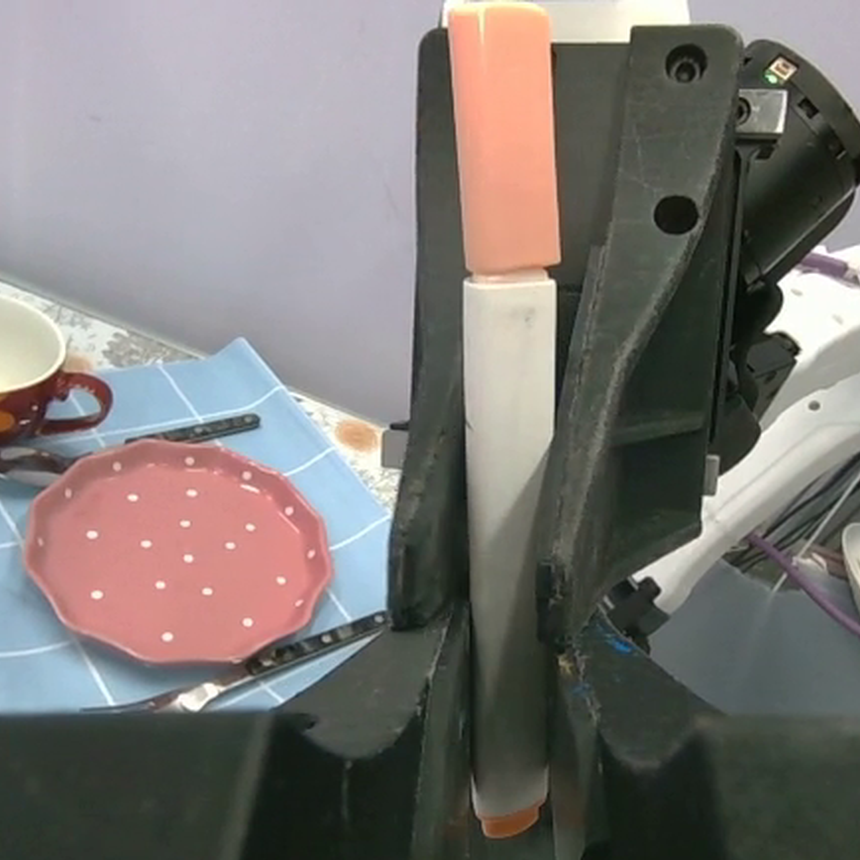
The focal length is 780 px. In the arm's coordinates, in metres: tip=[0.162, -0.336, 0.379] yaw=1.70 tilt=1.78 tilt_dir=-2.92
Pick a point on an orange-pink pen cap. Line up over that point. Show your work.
Orange-pink pen cap: pixel (500, 40)
Where the gripper would land: (510, 576)
Gap right in the image ≈ -0.037 m
Gap up in the image ≈ -0.003 m
Image right, in the arm's axes = (cos(yaw), sin(yaw)) = (cos(1.70), sin(1.70)) = (-0.129, 0.992)
Image up, in the arm's axes = (-sin(yaw), cos(yaw)) = (-0.992, -0.129)
Move = gap right × image right + gap up × image up = -0.037 × (-0.129, 0.992) + (-0.003) × (-0.992, -0.129) = (0.008, -0.036) m
New position = tip + move = (0.162, -0.336) + (0.008, -0.036) = (0.170, -0.372) m
Distance to move = √(0.008² + (-0.036)²) = 0.037 m
Lined up to begin with (within 0.02 m)? 0.037 ≥ 0.02, so no
